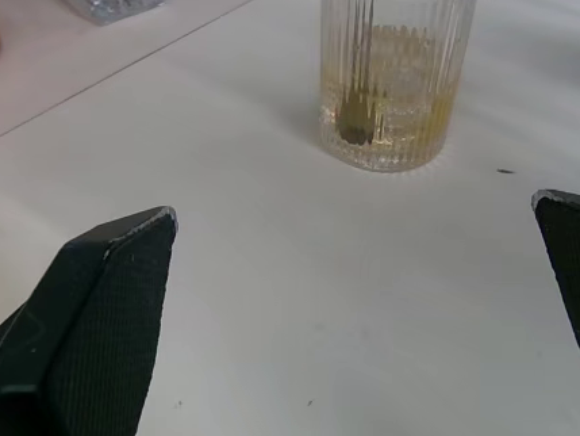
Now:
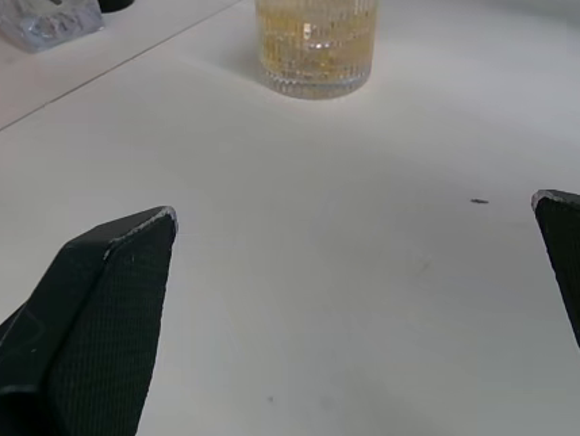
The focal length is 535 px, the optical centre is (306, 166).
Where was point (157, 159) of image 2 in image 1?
[215, 124]
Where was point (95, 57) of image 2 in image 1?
[156, 31]
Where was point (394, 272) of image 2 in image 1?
[426, 229]
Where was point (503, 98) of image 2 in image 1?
[534, 79]
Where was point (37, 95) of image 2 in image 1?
[105, 64]
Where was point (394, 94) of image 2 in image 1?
hidden
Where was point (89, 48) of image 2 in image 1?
[150, 22]
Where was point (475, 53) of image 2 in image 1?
[509, 36]
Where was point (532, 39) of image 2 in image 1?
[565, 25]
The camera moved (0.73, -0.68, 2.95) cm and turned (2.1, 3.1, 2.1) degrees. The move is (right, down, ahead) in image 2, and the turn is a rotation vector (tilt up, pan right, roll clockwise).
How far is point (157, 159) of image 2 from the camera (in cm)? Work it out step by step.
In image 1: (215, 124)
Lens distortion: small
Without the rotation = (215, 124) rotated by (-2.1, -3.1, -2.1) degrees = (184, 147)
Parallax in x = 184 - 157 = 27 px
Pixels from centre = 184 - 306 = -122 px
Depth = (focal length * move right - pixels from centre * move ahead) / parallax = (535 * 0.73 - (-122) * 2.95) / 27 = (390.55 - (-359.9)) / 27 = 750.45 / 27 = 27.8 cm
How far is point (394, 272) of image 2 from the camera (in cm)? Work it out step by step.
In image 1: (426, 229)
Lens distortion: small
Without the rotation = (426, 229) rotated by (-2.1, -3.1, -2.1) degrees = (399, 244)
Parallax in y = 244 - 272 = -28 px
Pixels from centre = 244 - 166 = 78 px
Depth = (focal length * move down - pixels from centre * move ahead) / parallax = (535 * (-0.68) - 78 * 2.95) / (-28) = (-363.8 - 230.1) / (-28) = -593.9 / (-28) = 21.2 cm
